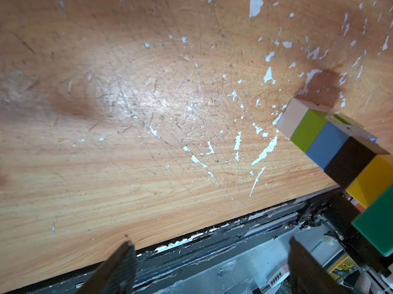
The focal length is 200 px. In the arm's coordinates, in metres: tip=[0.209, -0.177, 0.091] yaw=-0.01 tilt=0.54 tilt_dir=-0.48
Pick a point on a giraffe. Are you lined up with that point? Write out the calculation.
Giraffe: at (331, 146)
Spot straight below the gripper: (159, 148)
Offset right in the picture ≈ 0.122 m
Offset up in the picture ≈ -0.008 m
Picture right, in the arm's axes = (cos(yaw), sin(yaw)) = (cos(-0.01), sin(-0.01)) = (1.000, -0.010)
Picture up, in the arm's axes = (-sin(yaw), cos(yaw)) = (0.010, 1.000)
Move = offset right × picture right + offset up × picture up = 0.122 × (1.000, -0.010) + (-0.008) × (0.010, 1.000) = (0.122, -0.009) m
Target = tip + move = (0.209, -0.177) + (0.122, -0.009) = (0.331, -0.186) m
Distance to move = √(0.122² + (-0.009)²) = 0.122 m
Lined up (within 0.02 m)? 0.122 ≥ 0.02, so no
